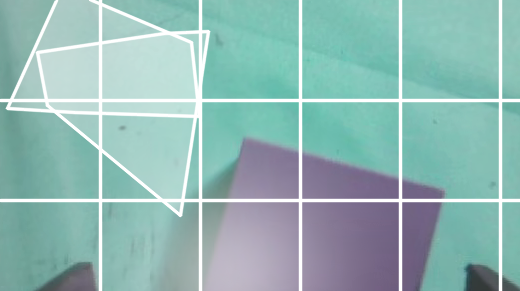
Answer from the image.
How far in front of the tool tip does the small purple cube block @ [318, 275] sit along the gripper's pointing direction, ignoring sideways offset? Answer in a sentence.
The forward distance from the fingertips along the approach axis to the small purple cube block @ [318, 275] is 9 mm.
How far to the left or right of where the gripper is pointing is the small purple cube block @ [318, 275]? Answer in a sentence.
The left/right gap between the gripper fingers and the small purple cube block @ [318, 275] measures 12 mm to the right.
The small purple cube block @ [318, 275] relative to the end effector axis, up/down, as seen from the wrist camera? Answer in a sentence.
The TCP, moving up or down in the tool frame to center on the small purple cube block @ [318, 275], needs to go 12 mm down.
